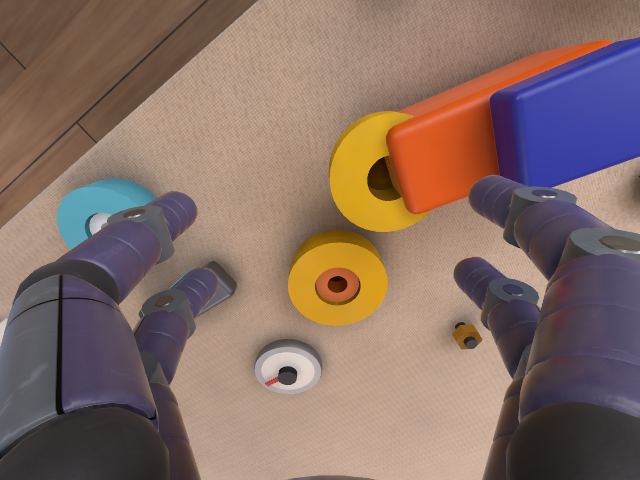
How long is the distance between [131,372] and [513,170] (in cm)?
25.0

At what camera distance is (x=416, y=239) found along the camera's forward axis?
0.368 metres

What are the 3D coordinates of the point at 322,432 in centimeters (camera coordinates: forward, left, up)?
(53.7, -0.5, -34.9)

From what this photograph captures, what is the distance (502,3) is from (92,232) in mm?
467

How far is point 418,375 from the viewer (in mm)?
474

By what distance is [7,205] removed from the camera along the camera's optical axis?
1.095 metres

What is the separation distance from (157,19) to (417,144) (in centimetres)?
100.0

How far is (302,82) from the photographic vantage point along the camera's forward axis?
29.2 cm

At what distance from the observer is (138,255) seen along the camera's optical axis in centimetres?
10.0

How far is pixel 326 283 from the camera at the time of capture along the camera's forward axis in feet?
1.181

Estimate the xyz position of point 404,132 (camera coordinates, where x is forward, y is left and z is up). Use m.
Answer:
(0.229, -0.065, 0.083)

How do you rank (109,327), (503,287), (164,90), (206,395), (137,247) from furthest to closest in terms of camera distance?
(206,395)
(164,90)
(503,287)
(137,247)
(109,327)

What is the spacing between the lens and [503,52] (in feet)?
0.925

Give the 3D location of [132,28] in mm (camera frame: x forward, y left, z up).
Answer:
(863, 547, 617)

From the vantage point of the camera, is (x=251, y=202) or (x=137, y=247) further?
(x=251, y=202)

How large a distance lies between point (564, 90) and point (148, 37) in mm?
1077

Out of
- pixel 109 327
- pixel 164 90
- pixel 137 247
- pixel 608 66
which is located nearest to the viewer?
pixel 109 327

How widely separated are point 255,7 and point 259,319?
0.359 meters

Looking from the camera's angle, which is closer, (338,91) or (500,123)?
(500,123)

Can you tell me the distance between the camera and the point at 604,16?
0.270m

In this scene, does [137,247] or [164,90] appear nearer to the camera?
[137,247]

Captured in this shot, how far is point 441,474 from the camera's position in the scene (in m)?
0.601

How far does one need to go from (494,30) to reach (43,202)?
51.0cm
